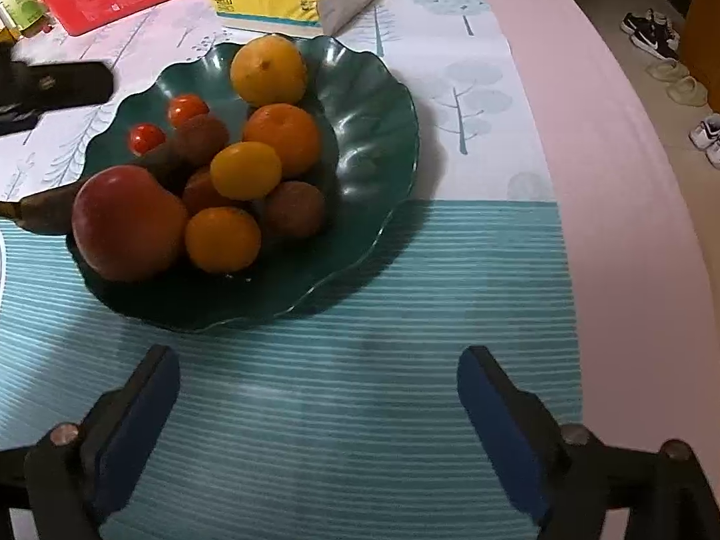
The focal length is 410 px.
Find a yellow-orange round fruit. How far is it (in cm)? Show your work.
Pixel: (222, 239)
Edges: (184, 240), (260, 240)
Span in pixels = 260 - 184 = 76 px
True span ≈ 4.0 cm
Depth = focal length × true span / span in pixels = 410 × 4.0 / 76 = 21.6 cm
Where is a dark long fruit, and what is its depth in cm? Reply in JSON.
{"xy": [44, 212], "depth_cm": 21.2}
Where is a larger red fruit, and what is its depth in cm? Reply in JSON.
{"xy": [129, 224], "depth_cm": 18.6}
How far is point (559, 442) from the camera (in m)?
0.067
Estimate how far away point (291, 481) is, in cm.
16.7
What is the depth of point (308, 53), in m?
0.291
